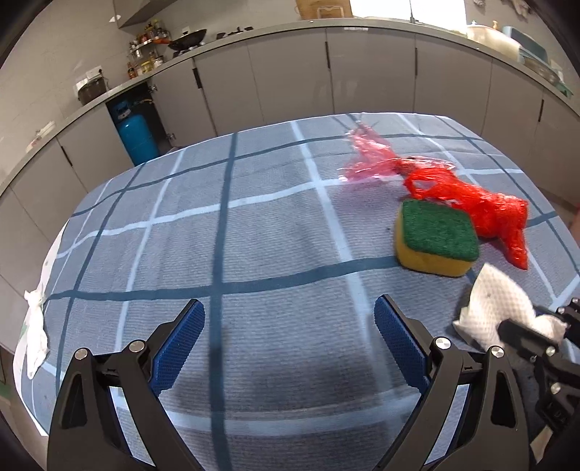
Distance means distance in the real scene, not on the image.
The straight-line distance between the point at x=435, y=318 and the point at x=294, y=429 is 11.6 cm.
Seen from the camera, the point at x=434, y=209 lies at a depth of 15.5 cm.
The picture puts the point at x=435, y=318 at a depth of 12.4 cm.
